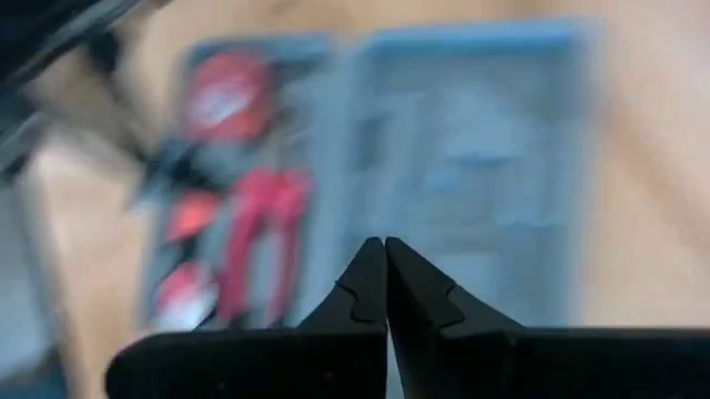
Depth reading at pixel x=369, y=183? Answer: ~21.1 centimetres
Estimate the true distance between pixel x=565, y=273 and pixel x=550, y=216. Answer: ~2.9 centimetres
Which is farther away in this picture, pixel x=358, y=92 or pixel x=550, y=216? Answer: pixel x=358, y=92
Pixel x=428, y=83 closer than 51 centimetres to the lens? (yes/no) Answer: yes
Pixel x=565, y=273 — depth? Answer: ~17.9 centimetres
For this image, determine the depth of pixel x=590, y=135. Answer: ~18.2 centimetres
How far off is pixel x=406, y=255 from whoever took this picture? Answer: ~9.2 centimetres
